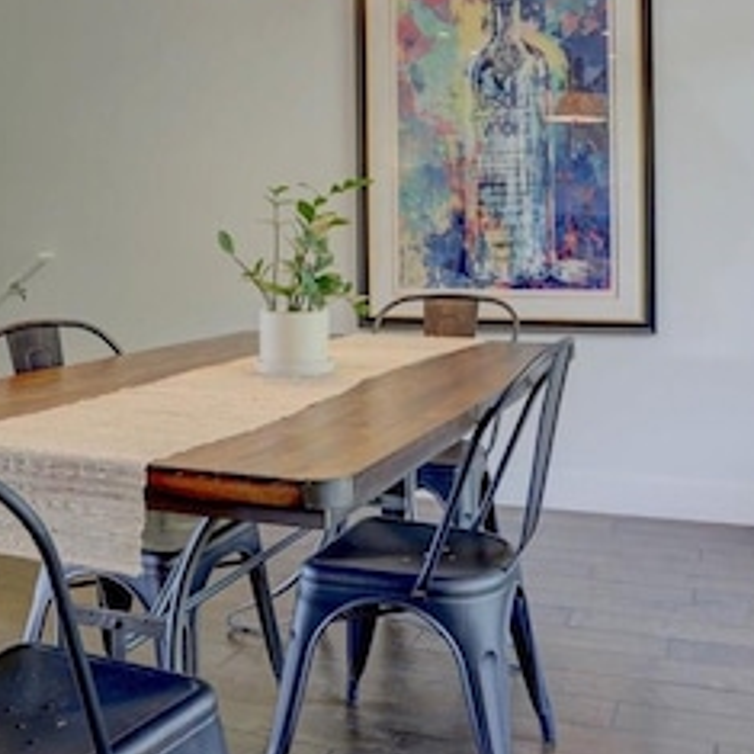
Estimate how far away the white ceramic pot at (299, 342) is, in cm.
228.5
